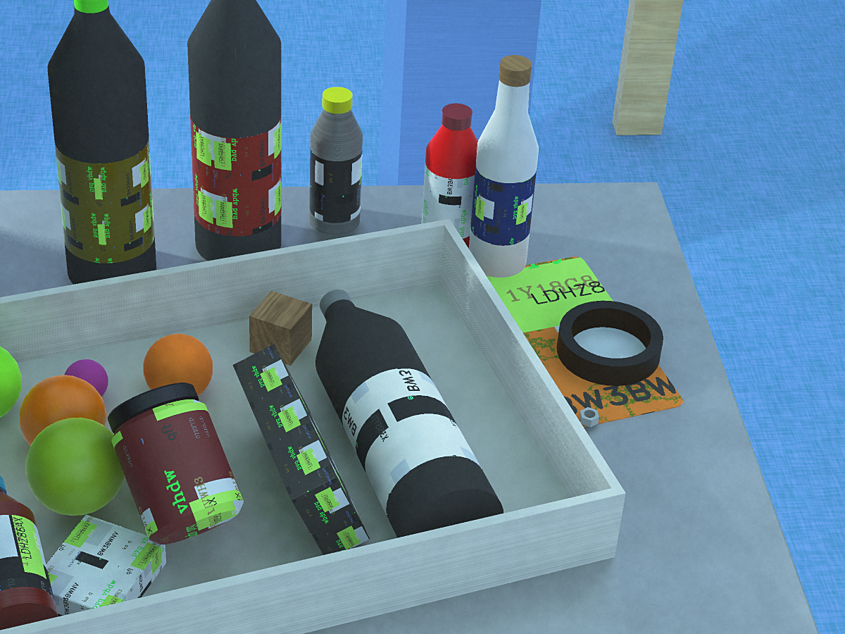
### Find the depth of the nut @ (589, 413).
(A) 0.81 m
(B) 1.58 m
(B) 1.58 m

### What's the depth of the bottle @ (451, 170) in this frame?
(A) 1.71 m
(B) 0.97 m
(A) 1.71 m

### Could you figure out which of point (429, 165) and point (103, 471) is farther away?
(A) point (103, 471)
(B) point (429, 165)
(B) point (429, 165)

### Which would the camera see as farther away: the box @ (300, 452) or point (306, 90)?
(A) point (306, 90)
(B) the box @ (300, 452)
(A) point (306, 90)

### Give me the depth of point (176, 425).
(A) 0.78 m
(B) 1.35 m
(C) 0.45 m
(B) 1.35 m

### If I'm looking through this camera, how far away is point (274, 496)?
(A) 1.48 m
(B) 3.21 m
(A) 1.48 m

